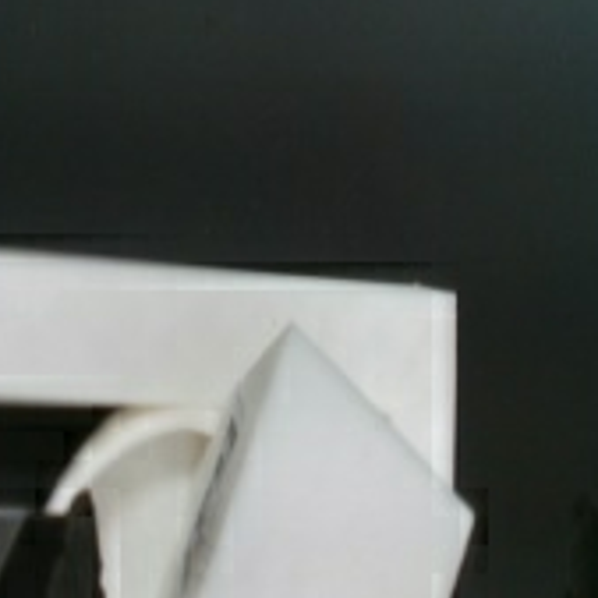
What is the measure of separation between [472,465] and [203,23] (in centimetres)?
12.5

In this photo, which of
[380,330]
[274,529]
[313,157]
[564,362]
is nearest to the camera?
[274,529]

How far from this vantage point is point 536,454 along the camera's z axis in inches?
8.04

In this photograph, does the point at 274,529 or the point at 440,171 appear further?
the point at 440,171

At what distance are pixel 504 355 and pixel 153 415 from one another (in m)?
0.123

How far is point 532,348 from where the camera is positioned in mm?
203

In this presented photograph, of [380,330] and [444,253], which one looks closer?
[380,330]

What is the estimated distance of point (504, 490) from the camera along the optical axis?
20.2cm

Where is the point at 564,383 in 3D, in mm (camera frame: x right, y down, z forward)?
(97, 17, 206)

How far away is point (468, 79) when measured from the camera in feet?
0.637

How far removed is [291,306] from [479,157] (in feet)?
0.272

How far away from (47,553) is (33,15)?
0.124 m

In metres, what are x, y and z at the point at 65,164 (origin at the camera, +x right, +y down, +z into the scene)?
(-0.071, -0.023, 0.169)

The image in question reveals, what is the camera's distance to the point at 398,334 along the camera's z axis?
16.1cm

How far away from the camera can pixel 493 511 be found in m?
0.202

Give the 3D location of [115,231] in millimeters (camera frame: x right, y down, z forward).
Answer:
(-57, -12, 172)

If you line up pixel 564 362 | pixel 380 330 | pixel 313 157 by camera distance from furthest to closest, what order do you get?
pixel 564 362, pixel 313 157, pixel 380 330

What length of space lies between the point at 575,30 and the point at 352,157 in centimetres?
8.8

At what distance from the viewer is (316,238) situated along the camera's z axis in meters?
0.185

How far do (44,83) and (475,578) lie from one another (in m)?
0.170

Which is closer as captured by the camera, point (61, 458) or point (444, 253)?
point (61, 458)

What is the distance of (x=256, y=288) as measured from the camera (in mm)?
151

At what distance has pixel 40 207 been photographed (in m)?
0.168
